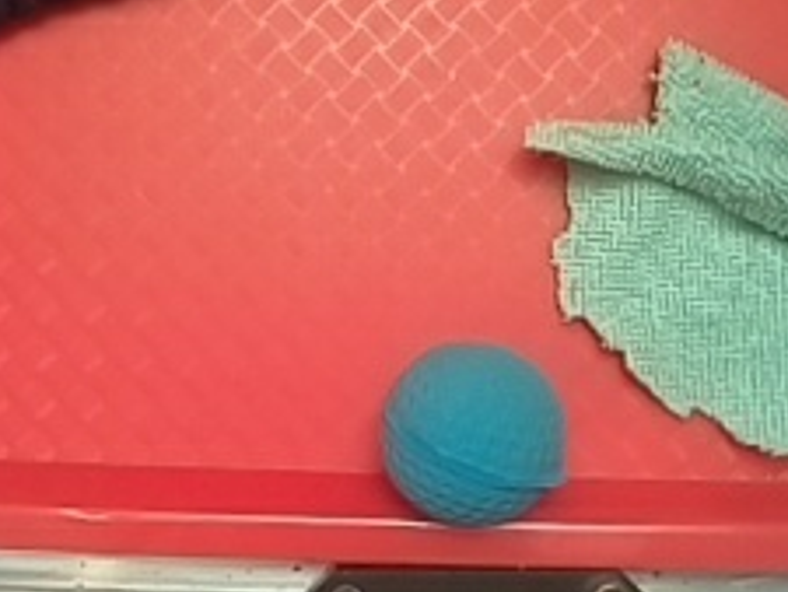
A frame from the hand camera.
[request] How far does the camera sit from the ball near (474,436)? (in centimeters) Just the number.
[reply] 24.6
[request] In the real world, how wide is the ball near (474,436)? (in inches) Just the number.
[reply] 1.6
